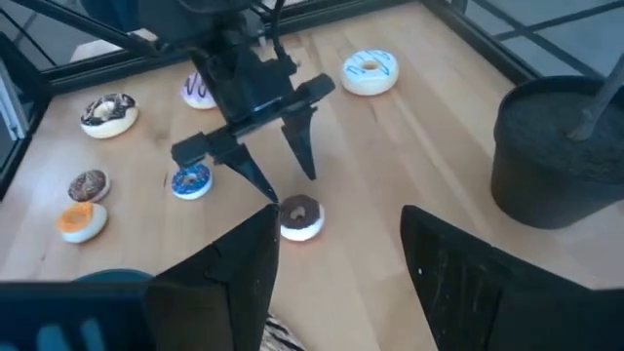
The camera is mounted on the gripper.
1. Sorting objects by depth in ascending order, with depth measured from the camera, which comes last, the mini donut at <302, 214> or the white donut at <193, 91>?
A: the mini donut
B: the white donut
B
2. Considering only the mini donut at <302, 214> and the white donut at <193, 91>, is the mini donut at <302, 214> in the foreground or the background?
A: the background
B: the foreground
B
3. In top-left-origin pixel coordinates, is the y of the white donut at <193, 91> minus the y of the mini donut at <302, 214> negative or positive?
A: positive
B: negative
B
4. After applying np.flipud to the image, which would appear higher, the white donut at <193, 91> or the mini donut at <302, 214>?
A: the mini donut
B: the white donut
A
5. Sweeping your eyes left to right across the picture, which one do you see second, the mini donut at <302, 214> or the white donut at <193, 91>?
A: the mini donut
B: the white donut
A
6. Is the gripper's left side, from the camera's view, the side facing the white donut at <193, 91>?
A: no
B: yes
B
